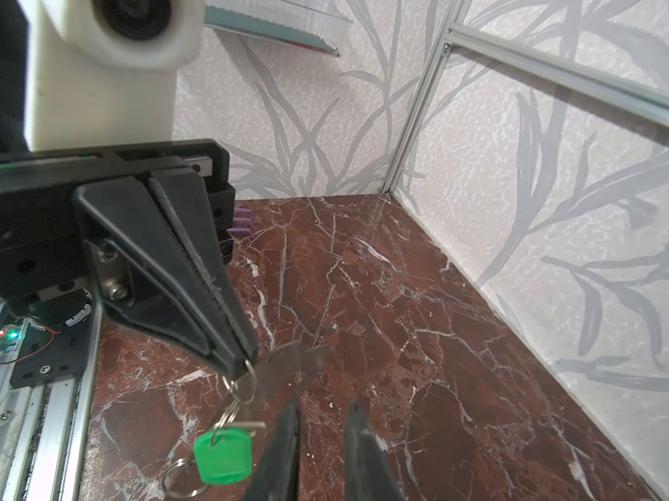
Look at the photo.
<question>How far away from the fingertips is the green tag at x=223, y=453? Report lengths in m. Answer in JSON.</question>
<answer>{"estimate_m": 0.038}</answer>
